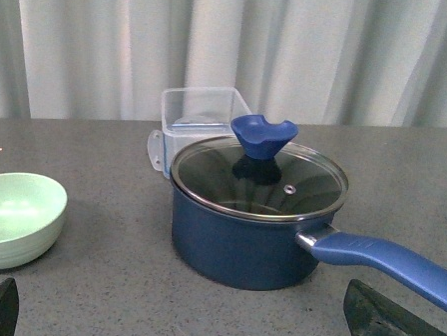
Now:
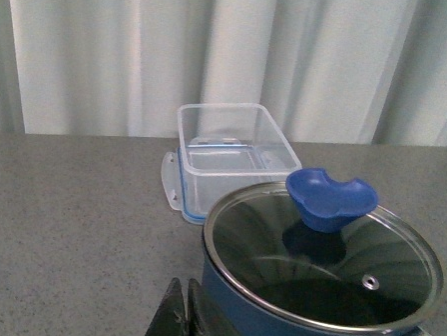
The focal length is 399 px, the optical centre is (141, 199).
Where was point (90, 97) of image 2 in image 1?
[87, 86]
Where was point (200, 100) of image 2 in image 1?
[182, 86]
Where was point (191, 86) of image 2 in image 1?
[175, 76]
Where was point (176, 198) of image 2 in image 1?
[158, 162]
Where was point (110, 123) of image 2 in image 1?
[105, 109]
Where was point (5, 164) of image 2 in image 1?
[14, 140]
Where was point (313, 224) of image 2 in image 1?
[252, 153]
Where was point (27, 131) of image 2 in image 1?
[32, 116]
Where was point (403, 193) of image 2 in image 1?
[355, 160]
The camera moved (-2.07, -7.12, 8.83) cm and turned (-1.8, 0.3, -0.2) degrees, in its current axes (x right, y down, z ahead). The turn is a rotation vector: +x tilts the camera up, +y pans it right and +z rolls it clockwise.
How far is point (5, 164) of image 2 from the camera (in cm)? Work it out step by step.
Match in image 1: (14, 140)
Lens distortion: small
Without the rotation = (14, 140) rotated by (1.8, -0.3, 0.2) degrees = (11, 127)
Parallax in y = 127 − 164 = -37 px
Pixels from centre = 127 − 199 = -72 px
Depth = (focal length × move down − pixels from centre × move ahead) / parallax = (399 × (-7.12) − (-72) × 8.83) / (-37) = (-2840.88 − (-635.76)) / (-37) = -2205.12 / (-37) = 59.6 cm
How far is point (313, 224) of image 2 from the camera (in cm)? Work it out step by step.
Match in image 1: (252, 153)
Lens distortion: small
Without the rotation = (252, 153) rotated by (1.8, -0.3, 0.2) degrees = (250, 141)
Parallax in y = 141 − 224 = -83 px
Pixels from centre = 141 − 199 = -58 px
Depth = (focal length × move down − pixels from centre × move ahead) / parallax = (399 × (-7.12) − (-58) × 8.83) / (-83) = (-2840.88 − (-512.14)) / (-83) = -2328.74 / (-83) = 28.1 cm
